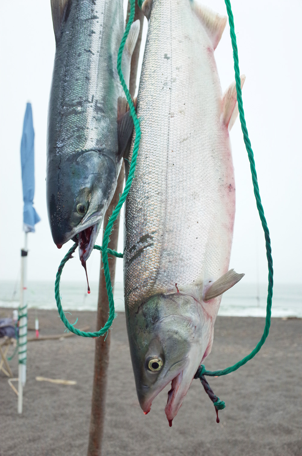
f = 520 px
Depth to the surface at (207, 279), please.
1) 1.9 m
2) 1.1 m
2)
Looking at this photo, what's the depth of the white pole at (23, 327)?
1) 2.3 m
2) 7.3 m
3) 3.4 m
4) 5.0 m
3)
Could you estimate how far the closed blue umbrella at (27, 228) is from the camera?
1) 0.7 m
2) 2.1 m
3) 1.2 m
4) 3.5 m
4)
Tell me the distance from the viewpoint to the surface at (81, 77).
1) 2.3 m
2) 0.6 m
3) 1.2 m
3)
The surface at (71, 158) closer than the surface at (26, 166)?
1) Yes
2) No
1)
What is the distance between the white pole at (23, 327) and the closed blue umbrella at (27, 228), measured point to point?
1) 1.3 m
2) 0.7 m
2)
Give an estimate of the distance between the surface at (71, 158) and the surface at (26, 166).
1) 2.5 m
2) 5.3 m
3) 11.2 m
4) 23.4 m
1)
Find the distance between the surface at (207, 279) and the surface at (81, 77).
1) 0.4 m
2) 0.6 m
2)
